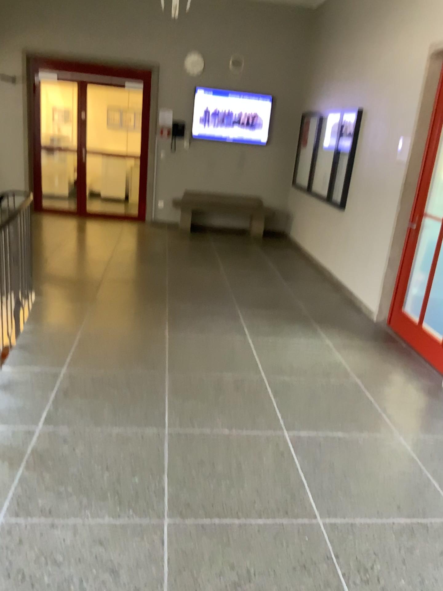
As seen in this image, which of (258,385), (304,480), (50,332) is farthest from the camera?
(50,332)

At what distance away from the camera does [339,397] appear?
3219mm

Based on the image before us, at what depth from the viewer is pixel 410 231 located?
4465 mm

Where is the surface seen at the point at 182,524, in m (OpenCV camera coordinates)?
(-0.16, 0.99, 2.09)

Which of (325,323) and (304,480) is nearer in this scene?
(304,480)

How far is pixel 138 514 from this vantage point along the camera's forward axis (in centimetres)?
211

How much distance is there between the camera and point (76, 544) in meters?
1.94

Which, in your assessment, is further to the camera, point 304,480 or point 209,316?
point 209,316

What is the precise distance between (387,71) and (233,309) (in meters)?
2.73

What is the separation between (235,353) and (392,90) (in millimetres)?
2948

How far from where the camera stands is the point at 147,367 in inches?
132

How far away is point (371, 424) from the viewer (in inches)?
116

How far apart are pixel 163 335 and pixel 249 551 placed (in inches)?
81.9

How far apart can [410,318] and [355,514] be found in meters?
2.46

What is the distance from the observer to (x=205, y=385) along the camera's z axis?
3193 mm

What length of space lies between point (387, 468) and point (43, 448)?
1753 millimetres

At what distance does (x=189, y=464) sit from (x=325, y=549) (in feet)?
2.45

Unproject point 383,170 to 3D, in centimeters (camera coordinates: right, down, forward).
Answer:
(157, -114, 478)

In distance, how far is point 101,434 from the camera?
261 cm

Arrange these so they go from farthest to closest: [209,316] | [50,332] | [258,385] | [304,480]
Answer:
1. [209,316]
2. [50,332]
3. [258,385]
4. [304,480]

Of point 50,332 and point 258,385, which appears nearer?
point 258,385

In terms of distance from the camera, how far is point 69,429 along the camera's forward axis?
2.62 meters

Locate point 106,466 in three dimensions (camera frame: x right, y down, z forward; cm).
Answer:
(-55, 85, 238)
